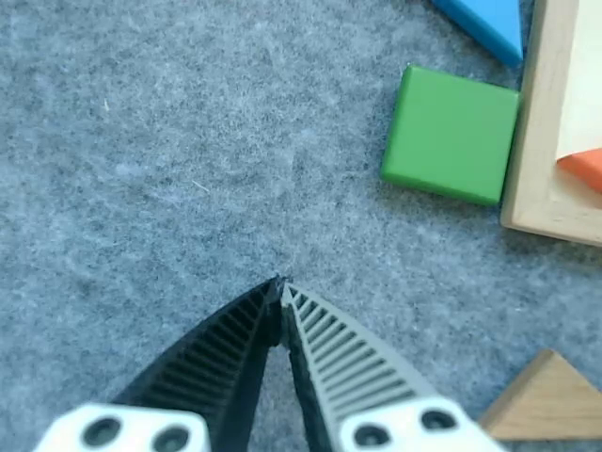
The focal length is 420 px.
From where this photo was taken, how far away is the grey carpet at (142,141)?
about 13.6 cm
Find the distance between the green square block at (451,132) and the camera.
about 12.6 cm
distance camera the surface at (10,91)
about 13.8 cm
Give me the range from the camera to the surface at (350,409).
about 7.7 cm
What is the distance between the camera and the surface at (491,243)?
about 13.2 cm
